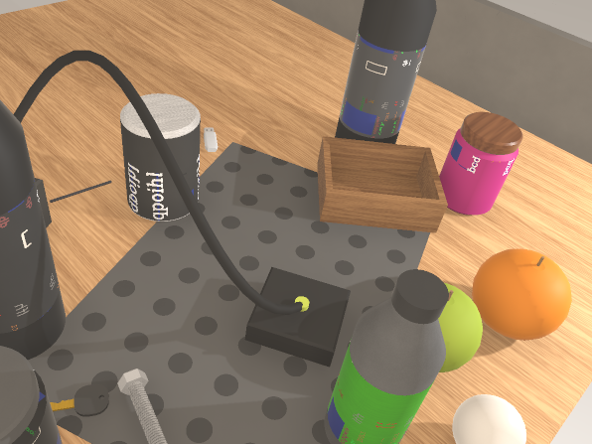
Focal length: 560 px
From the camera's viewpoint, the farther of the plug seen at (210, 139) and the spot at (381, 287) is the plug seen at (210, 139).
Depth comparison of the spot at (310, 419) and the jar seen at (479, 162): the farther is the jar seen at (479, 162).
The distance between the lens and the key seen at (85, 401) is 414 millimetres.
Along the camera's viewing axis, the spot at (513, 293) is 475 millimetres out.
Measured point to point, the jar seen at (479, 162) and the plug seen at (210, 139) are 308 millimetres apart.
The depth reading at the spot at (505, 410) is 405 millimetres.
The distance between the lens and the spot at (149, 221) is 567 millimetres.
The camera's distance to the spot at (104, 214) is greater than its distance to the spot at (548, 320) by 91 millimetres.
